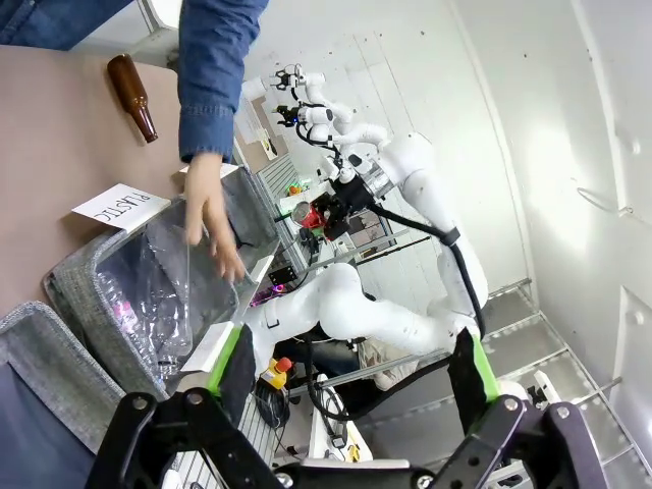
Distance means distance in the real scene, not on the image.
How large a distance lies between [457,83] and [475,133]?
0.421 metres

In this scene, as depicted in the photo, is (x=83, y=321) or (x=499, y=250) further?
(x=499, y=250)

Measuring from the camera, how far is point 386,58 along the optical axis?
240.9cm

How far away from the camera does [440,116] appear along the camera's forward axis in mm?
2571

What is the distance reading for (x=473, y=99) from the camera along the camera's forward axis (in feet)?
8.198

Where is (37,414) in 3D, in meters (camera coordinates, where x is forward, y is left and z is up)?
(0.270, 0.308, -0.156)

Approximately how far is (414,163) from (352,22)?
2.182 m

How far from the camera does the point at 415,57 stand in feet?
7.884

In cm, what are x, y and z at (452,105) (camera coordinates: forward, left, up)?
(253.4, -91.0, 120.6)

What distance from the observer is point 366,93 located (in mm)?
2518

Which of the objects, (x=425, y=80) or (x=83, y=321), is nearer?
(x=83, y=321)

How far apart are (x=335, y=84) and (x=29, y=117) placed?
7.956ft

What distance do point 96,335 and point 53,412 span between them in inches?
4.09

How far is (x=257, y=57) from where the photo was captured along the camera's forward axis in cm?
239.9

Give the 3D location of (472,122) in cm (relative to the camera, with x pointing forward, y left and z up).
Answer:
(257.3, -107.4, 109.0)

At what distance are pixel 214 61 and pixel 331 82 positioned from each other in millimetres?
2293

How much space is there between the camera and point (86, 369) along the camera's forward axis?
0.950ft

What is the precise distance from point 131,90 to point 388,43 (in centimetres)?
231.3

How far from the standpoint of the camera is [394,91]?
2.507 metres

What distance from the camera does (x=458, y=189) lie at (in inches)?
109.63
